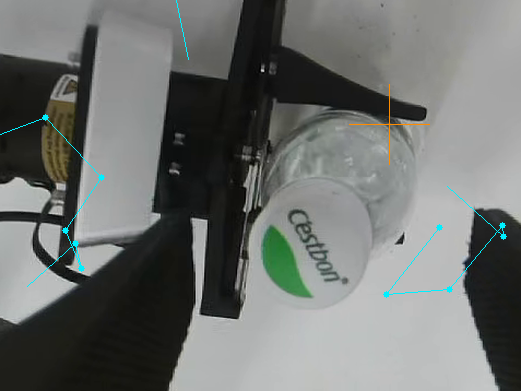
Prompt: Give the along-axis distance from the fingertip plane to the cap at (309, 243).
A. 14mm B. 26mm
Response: A

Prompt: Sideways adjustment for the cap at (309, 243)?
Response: 6mm to the left

